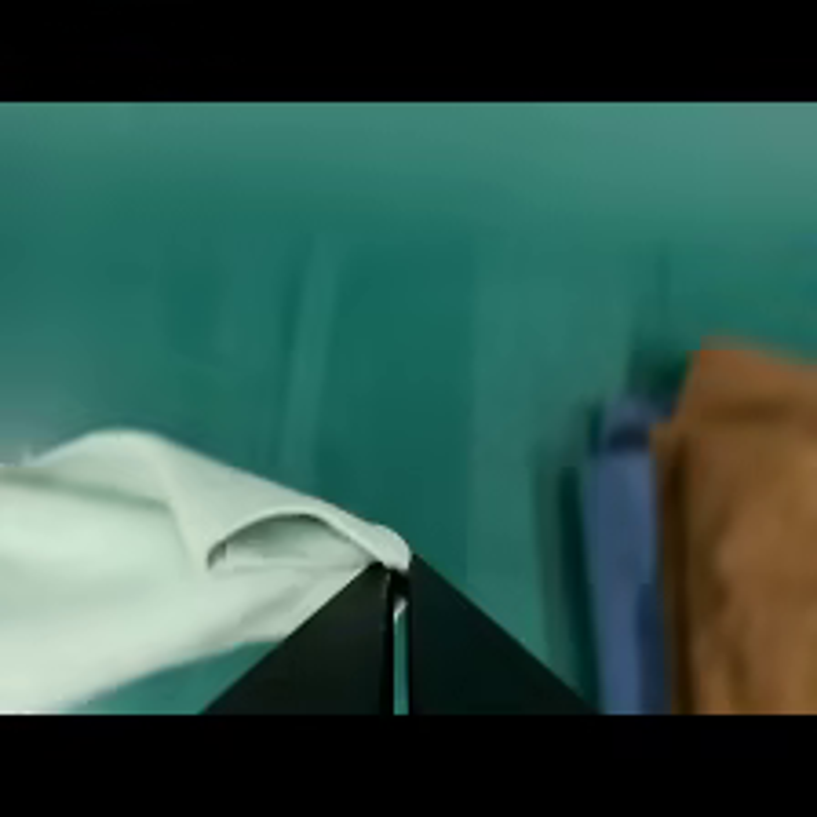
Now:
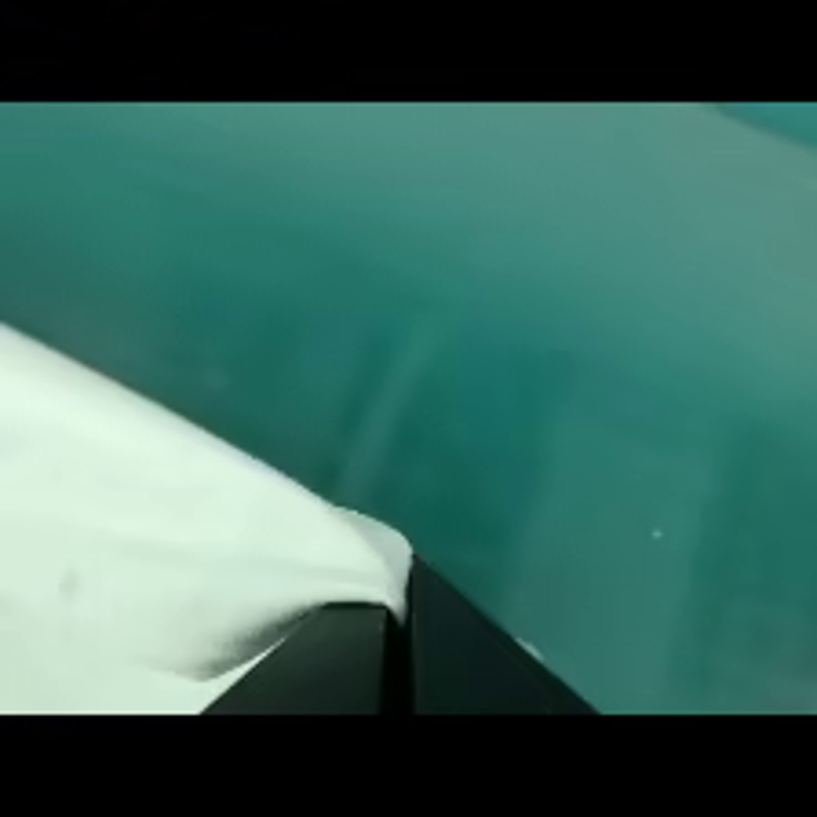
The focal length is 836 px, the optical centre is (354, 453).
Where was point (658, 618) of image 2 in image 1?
[473, 347]
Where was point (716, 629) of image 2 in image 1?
[523, 339]
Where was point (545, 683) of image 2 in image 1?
on the gripper
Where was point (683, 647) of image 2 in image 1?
[500, 362]
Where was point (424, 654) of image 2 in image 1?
on the gripper
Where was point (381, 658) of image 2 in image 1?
on the gripper
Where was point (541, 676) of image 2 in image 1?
on the gripper
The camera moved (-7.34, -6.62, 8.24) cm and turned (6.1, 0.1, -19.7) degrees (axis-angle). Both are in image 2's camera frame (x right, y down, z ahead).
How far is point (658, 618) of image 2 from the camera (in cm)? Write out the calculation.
Match in image 1: (473, 347)
Lens distortion: small
Corrected for the turn = (473, 347) rotated by (-6.1, -0.1, 19.7) degrees = (484, 481)
Shift in x = 484 − 658 = -174 px
Pixels from centre = 484 − 354 = 130 px
Depth = (focal length × move right − pixels from centre × move ahead) / shift = (836 × (-7.34) − 130 × 8.24) / (-174) = (-6136.24 − 1071.2) / (-174) = -7207.44 / (-174) = 41.4 cm
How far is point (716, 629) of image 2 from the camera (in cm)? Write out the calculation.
Match in image 1: (523, 339)
Lens distortion: small
Corrected for the turn = (523, 339) rotated by (-6.1, -0.1, 19.7) degrees = (534, 490)
Shift in x = 534 − 716 = -182 px
Pixels from centre = 534 − 354 = 180 px
Depth = (focal length × move right − pixels from centre × move ahead) / shift = (836 × (-7.34) − 180 × 8.24) / (-182) = (-6136.24 − 1483.2) / (-182) = -7619.44 / (-182) = 41.9 cm
